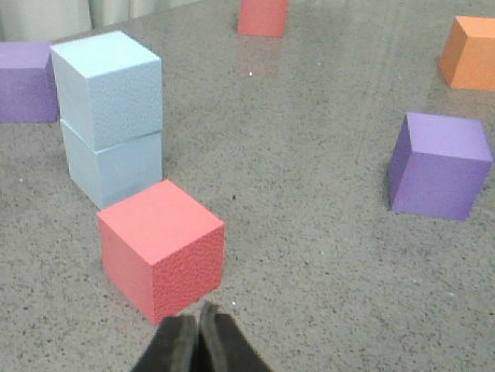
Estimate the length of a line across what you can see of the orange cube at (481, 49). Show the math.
Real size ≈ 8.1 cm
Endpoints: (479, 90), (484, 17)
Size in the image = √((484 - 479)² + (90 - 17)²) = 73 px
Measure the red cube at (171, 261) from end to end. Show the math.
Real size ≈ 8.4 cm
Endpoints: (135, 194), (194, 302)
Size in the image = √((194 - 135)² + (302 - 194)²) = 123 px
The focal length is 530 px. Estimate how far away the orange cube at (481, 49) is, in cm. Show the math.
Distance from the camera = focal length · real size / size in the image = 530 · 8.1 / 73 = 58.8 cm
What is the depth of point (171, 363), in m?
0.091
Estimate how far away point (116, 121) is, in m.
0.392
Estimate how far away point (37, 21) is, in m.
0.693
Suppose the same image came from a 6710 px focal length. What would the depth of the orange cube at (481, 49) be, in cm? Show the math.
Distance from the camera = focal length · real size / size in the image = 6710 · 8.1 / 73 = 744.5 cm
